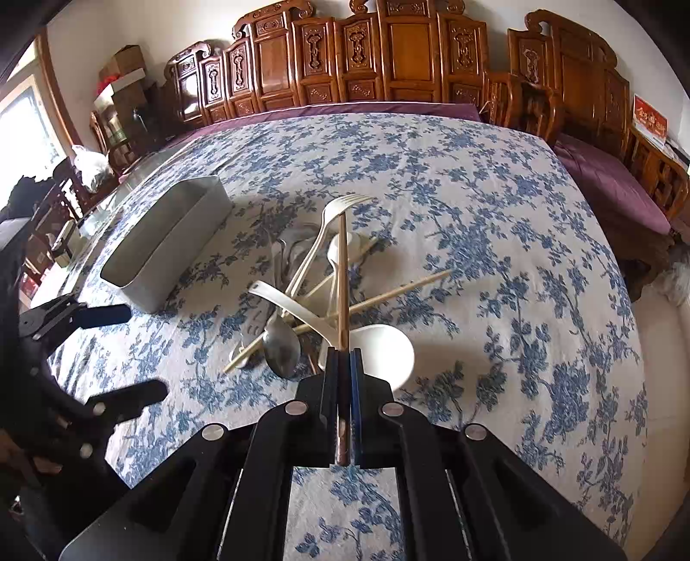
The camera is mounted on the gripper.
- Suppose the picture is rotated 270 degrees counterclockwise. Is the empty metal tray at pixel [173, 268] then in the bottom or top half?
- top
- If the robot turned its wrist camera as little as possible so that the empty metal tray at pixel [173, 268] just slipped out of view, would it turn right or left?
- right
